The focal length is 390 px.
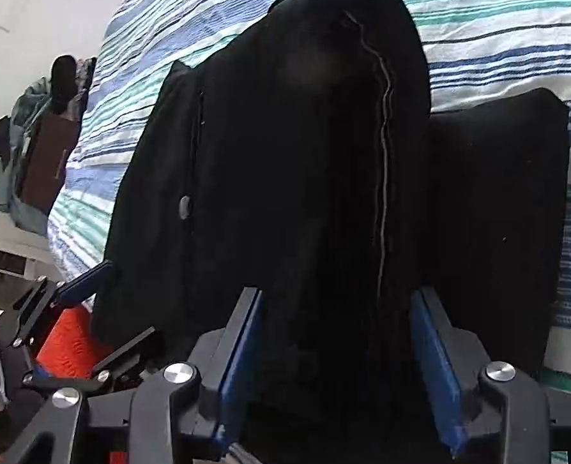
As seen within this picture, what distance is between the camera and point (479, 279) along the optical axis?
0.402 ft

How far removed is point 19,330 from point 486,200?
0.301 metres

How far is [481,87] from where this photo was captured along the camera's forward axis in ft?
0.456

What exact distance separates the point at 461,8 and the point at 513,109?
7.5 centimetres

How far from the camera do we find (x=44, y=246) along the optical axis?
1973 mm

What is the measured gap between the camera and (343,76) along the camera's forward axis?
129 mm

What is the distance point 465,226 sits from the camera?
128 millimetres

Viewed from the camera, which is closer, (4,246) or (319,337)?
(319,337)

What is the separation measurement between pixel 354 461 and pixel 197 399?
0.105 meters

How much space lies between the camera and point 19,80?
1706 millimetres

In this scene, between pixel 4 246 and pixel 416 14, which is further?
pixel 4 246

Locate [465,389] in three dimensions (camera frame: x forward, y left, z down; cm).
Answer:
(7.4, -3.7, 3.5)

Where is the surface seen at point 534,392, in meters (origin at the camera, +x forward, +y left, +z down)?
(0.066, -0.051, 0.035)

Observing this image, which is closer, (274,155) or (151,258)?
(274,155)

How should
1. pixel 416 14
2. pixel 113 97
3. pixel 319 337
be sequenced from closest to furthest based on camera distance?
1. pixel 319 337
2. pixel 416 14
3. pixel 113 97

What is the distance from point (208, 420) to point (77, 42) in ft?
7.991

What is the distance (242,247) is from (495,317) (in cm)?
10.9

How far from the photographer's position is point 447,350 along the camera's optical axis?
87mm

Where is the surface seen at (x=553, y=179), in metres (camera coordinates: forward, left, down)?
(0.107, -0.087, -0.016)

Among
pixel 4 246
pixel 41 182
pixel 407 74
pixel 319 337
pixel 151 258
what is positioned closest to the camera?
pixel 407 74

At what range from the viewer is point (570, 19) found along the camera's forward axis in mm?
112

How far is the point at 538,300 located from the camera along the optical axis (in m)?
0.108
